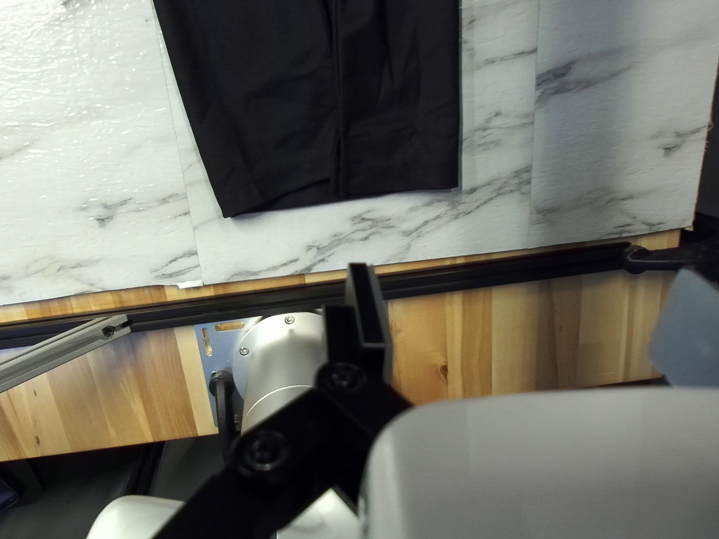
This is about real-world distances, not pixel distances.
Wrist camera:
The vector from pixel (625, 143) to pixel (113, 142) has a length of 446 mm.
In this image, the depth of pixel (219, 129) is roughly 426 mm.
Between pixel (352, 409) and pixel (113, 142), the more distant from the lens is pixel (113, 142).
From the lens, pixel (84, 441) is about 529 mm away.
